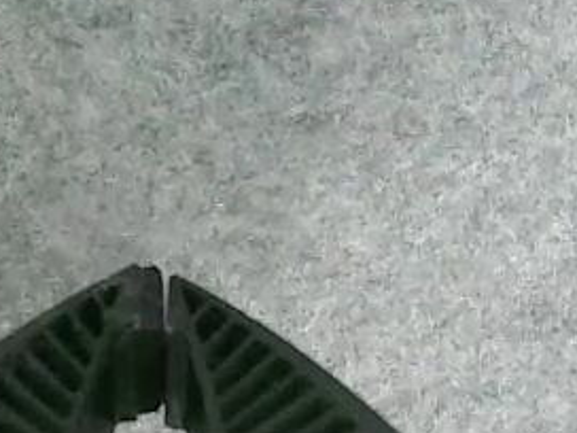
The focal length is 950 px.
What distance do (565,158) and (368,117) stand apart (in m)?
0.058

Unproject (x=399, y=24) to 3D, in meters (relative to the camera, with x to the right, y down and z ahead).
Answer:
(0.030, -0.051, 0.254)

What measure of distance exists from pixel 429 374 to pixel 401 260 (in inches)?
1.45

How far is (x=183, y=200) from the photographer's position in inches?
10.15

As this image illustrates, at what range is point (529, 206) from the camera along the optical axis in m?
0.276

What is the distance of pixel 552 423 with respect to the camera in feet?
0.978

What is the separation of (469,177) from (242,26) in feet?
0.252

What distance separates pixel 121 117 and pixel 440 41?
0.088m

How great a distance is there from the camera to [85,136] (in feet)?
0.814

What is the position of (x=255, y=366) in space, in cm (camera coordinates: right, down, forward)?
(-0.4, 1.8, 11.4)

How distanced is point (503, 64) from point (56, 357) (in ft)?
0.597

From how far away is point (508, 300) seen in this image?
0.931 ft

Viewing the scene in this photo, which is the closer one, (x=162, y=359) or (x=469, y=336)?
(x=162, y=359)

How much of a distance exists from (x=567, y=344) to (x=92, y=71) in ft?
0.522

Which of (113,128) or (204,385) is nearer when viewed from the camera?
(204,385)

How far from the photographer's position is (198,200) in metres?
0.259

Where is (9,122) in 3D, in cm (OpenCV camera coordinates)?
(-7.3, -2.4, 24.4)

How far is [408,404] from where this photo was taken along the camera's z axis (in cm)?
28.8

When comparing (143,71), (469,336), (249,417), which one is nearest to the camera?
(249,417)

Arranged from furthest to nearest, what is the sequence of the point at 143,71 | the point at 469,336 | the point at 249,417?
the point at 469,336 > the point at 143,71 > the point at 249,417

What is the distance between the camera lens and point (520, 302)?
0.933 feet

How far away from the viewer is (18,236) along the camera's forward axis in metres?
0.253
